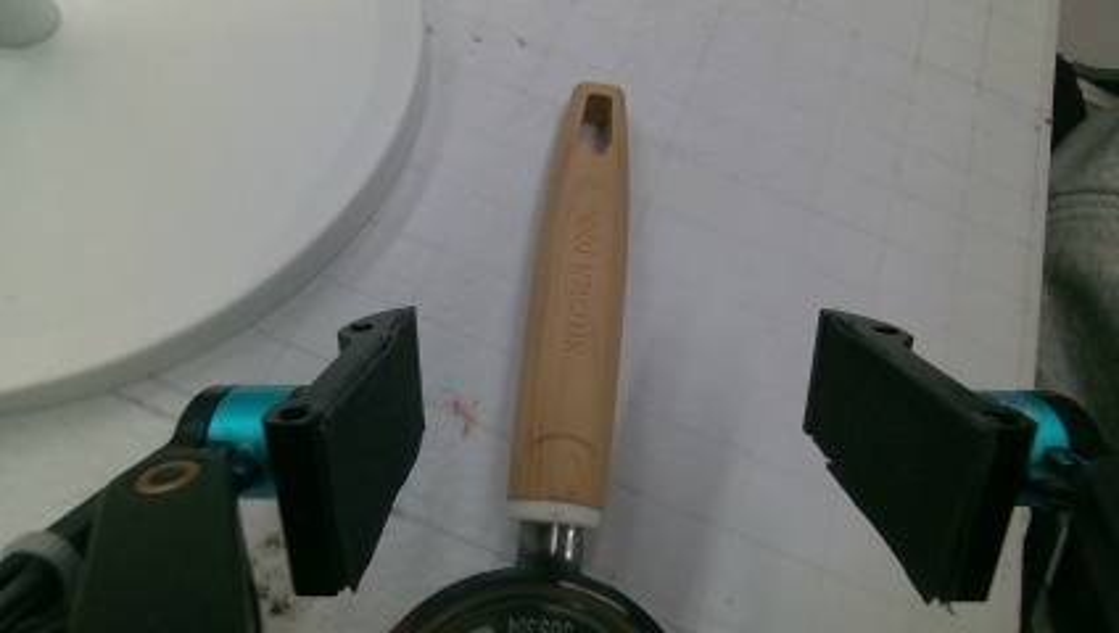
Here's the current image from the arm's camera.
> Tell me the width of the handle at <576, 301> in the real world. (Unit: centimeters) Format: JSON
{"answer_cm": 2}
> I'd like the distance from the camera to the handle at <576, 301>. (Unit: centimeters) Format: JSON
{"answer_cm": 14}
